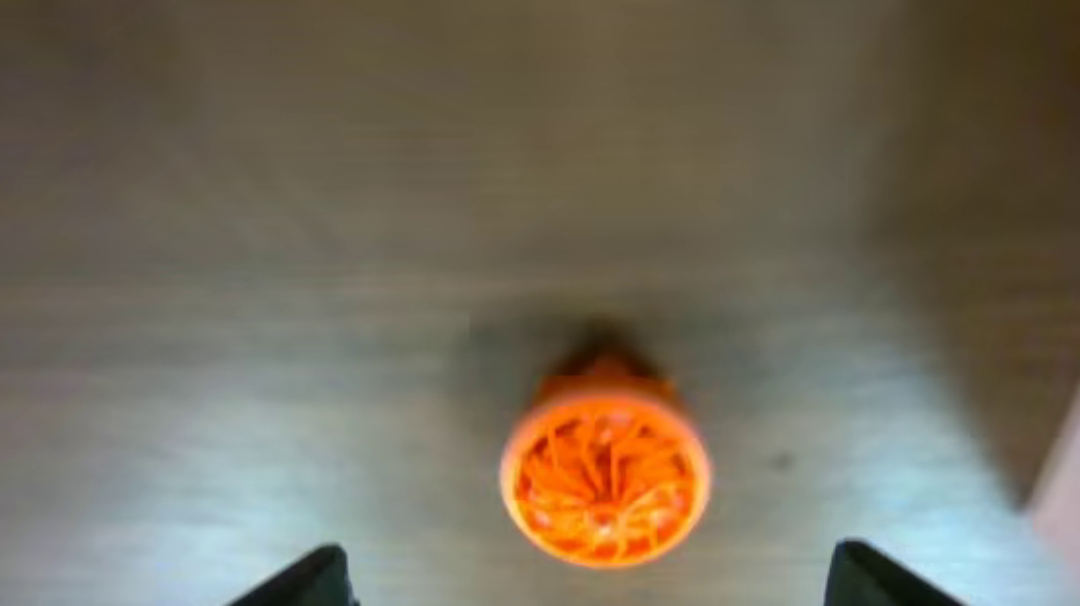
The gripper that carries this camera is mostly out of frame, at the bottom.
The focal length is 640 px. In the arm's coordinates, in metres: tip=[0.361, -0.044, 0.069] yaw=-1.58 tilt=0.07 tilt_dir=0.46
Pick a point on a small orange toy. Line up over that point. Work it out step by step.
Small orange toy: pixel (605, 476)
Spot straight below the gripper: (601, 405)
Gap right in the image ≈ 0.001 m
Gap up in the image ≈ -0.017 m
Image right, in the arm's axes = (cos(yaw), sin(yaw)) = (cos(-1.58), sin(-1.58)) = (-0.009, -1.000)
Image up, in the arm's axes = (-sin(yaw), cos(yaw)) = (1.000, -0.009)
Move = gap right × image right + gap up × image up = 0.001 × (-0.009, -1.000) + (-0.017) × (1.000, -0.009) = (-0.017, -0.001) m
Target = tip + move = (0.361, -0.044) + (-0.017, -0.001) = (0.344, -0.045) m
Length of the move = √((-0.017)² + (-0.001)²) = 0.017 m
Lined up already (within 0.02 m)? 0.017 < 0.02, so yes
